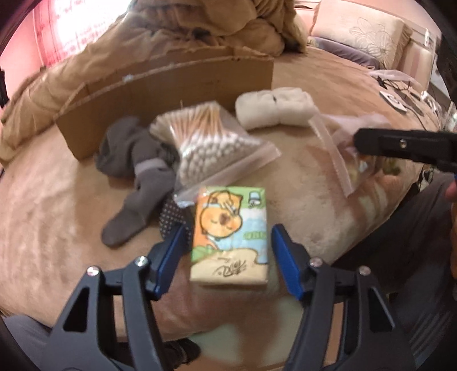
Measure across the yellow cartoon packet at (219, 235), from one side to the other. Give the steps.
Actual size ≈ 4.4 cm
Edge pixels: (193, 235), (266, 235)
Apparent size = 266 − 193 = 73 px
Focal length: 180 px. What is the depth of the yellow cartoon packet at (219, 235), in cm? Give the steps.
Depth = focal length × actual size ÷ apparent size = 180 × 4.4 ÷ 73 = 10.8 cm
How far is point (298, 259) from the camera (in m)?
0.078
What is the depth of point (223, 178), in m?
0.123
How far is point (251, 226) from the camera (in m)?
0.103
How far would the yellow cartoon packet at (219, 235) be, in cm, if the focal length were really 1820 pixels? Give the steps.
Depth = focal length × actual size ÷ apparent size = 1820 × 4.4 ÷ 73 = 109.7 cm
